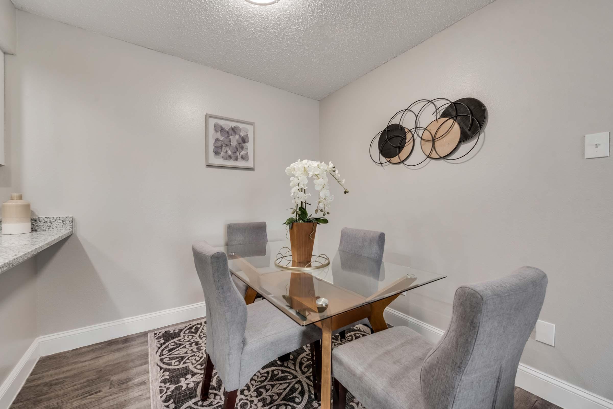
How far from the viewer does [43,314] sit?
1.87 m

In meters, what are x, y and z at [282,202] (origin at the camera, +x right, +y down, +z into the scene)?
(-0.28, -0.03, 3.03)

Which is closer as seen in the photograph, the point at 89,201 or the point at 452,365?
the point at 452,365

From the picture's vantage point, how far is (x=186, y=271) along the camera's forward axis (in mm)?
2455

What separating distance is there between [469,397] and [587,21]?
196cm

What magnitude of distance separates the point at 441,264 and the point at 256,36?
7.73 feet

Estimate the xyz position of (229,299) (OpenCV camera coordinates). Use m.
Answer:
(-0.33, 0.41, 1.10)

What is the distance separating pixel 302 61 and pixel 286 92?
26.5 inches

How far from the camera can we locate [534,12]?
1546mm

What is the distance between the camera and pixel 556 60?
1464 millimetres

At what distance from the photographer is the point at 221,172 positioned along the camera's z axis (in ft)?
8.61

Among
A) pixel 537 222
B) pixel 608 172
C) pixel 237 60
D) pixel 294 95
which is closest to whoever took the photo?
pixel 608 172

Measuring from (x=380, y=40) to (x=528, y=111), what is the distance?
1217 mm

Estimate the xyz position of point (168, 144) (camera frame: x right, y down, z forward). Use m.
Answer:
(-1.26, -0.55, 2.33)

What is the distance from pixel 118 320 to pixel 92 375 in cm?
52

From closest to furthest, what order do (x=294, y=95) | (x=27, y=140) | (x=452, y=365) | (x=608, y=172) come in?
(x=452, y=365), (x=608, y=172), (x=27, y=140), (x=294, y=95)

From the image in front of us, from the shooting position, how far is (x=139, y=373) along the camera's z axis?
1672mm

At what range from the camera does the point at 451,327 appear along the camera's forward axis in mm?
750

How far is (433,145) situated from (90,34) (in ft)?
9.41

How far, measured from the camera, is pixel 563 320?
1444mm

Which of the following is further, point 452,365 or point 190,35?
point 190,35

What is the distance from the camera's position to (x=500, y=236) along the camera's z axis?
1.69 meters

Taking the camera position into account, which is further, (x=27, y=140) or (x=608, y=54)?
(x=27, y=140)
